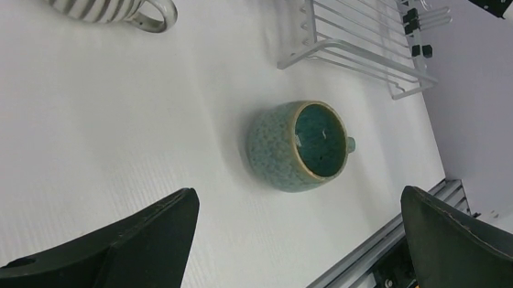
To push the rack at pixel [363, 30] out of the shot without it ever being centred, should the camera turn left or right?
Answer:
left
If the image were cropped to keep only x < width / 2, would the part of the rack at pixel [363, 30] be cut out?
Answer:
yes
